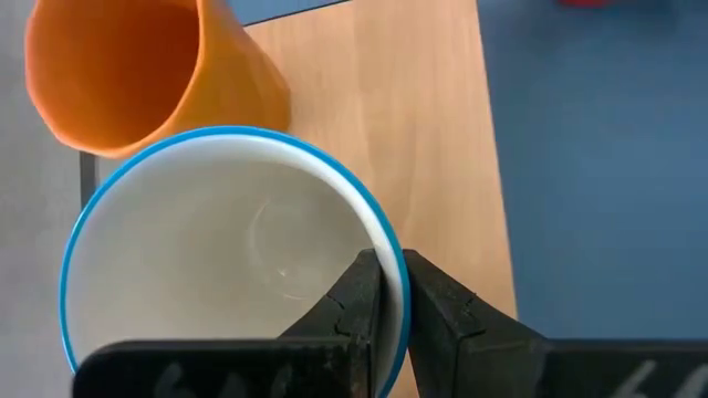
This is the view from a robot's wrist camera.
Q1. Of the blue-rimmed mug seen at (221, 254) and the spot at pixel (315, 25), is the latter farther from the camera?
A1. yep

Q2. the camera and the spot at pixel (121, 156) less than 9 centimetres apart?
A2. nope

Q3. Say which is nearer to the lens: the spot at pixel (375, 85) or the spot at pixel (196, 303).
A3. the spot at pixel (196, 303)

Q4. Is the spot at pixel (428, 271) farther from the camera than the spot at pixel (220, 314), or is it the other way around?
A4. the spot at pixel (220, 314)

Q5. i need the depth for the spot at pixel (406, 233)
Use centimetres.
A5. 21.8 centimetres

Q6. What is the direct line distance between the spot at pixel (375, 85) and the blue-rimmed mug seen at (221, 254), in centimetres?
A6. 14.1 centimetres

